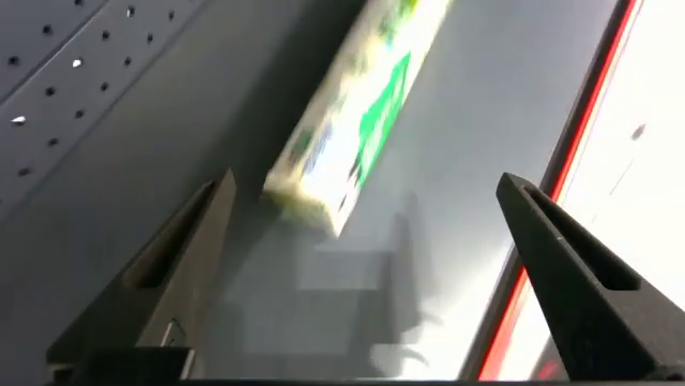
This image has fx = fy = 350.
Point (520, 88) or point (473, 282), farther from camera? -> point (520, 88)
Point (376, 343) or point (75, 246), farther from camera? -> point (75, 246)
Point (321, 231) or point (143, 142), farther from camera? -> point (143, 142)
